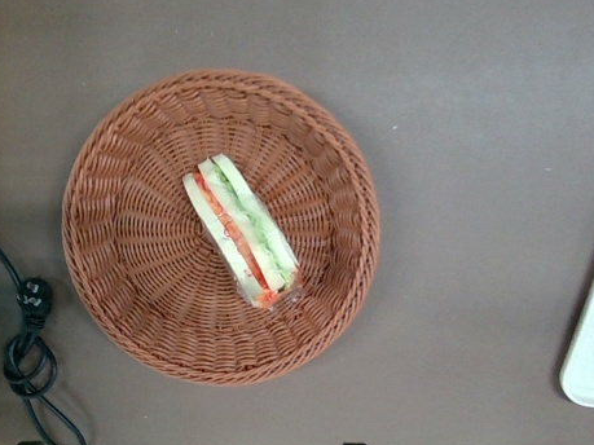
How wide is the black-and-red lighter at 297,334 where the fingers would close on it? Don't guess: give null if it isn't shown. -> null
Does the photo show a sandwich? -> Yes.
